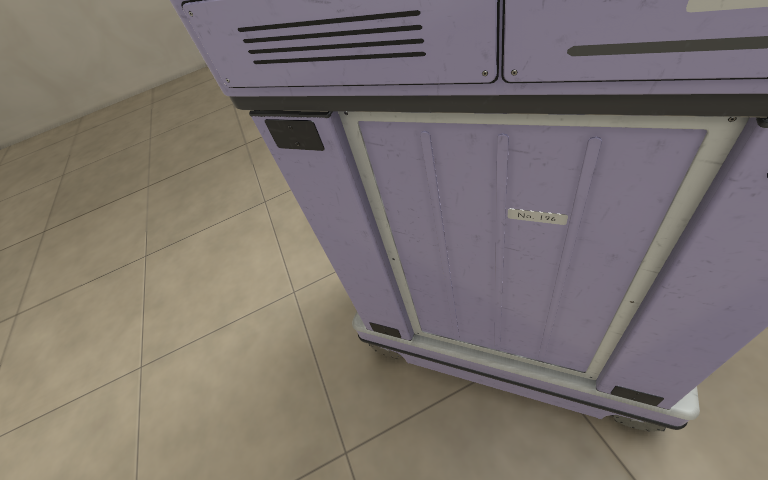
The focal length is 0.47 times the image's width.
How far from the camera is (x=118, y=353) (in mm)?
1293

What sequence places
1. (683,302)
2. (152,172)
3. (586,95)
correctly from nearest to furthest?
(586,95), (683,302), (152,172)

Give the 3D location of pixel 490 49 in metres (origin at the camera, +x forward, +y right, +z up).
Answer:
(0.303, 0.087, 0.155)

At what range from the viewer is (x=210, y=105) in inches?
96.34

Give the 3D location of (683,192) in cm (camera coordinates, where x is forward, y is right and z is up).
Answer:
(36.5, 29.3, 4.6)

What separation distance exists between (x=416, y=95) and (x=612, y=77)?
0.164 metres

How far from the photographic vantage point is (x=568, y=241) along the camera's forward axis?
18.54 inches

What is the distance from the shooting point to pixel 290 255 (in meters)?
1.415

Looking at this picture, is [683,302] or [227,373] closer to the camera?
[683,302]

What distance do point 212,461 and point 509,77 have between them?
1141mm

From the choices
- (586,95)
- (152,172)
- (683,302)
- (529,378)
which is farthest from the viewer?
(152,172)

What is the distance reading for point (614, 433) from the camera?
0.839 meters

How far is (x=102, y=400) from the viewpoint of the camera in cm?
118.6

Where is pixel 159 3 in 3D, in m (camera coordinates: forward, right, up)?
(2.581, -1.555, 1.638)

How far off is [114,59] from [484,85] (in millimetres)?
3313

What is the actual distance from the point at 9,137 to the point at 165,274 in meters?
2.405

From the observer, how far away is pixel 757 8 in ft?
0.751

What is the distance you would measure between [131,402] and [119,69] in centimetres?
262.1

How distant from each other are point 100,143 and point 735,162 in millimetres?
3080

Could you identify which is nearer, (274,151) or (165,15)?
(274,151)

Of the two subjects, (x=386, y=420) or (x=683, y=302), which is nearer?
(x=683, y=302)

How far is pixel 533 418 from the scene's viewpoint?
2.928 feet

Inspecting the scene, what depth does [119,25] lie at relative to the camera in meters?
2.572
